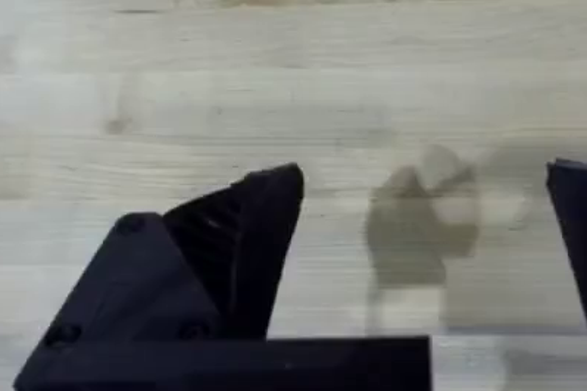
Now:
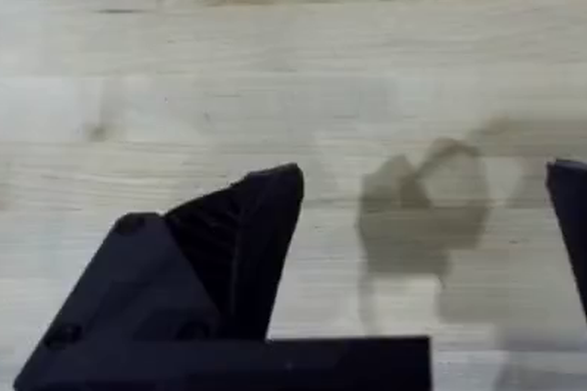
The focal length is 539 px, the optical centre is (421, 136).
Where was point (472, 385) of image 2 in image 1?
[472, 369]
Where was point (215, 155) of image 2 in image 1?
[226, 147]
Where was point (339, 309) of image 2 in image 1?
[342, 294]
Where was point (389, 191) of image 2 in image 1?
[390, 183]
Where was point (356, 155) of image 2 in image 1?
[361, 147]
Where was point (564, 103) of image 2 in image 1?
[559, 98]
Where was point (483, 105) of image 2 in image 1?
[482, 99]
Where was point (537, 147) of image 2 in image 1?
[534, 140]
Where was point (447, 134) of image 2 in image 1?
[447, 128]
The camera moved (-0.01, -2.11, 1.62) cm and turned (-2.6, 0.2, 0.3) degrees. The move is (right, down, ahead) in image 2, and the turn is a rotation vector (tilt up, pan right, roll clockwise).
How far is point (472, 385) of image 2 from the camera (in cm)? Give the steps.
Match in image 1: (472, 369)
Lens distortion: small
Without the rotation = (472, 369) rotated by (2.6, -0.2, -0.3) degrees = (470, 340)
Shift in y = 340 - 385 = -45 px
Pixels from centre = 340 - 136 = 204 px
Depth = (focal length × move down - pixels from centre × move ahead) / shift = (539 × (-2.11) - 204 × 1.62) / (-45) = (-1137.29 - 330.48) / (-45) = -1467.77 / (-45) = 32.6 cm
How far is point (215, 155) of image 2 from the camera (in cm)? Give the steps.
Match in image 1: (226, 147)
Lens distortion: small
Without the rotation = (226, 147) rotated by (2.6, -0.2, -0.3) degrees = (224, 124)
Shift in y = 124 - 155 = -31 px
Pixels from centre = 124 - 136 = -12 px
Depth = (focal length × move down - pixels from centre × move ahead) / shift = (539 × (-2.11) - (-12) × 1.62) / (-31) = (-1137.29 - (-19.44)) / (-31) = -1117.85 / (-31) = 36.1 cm
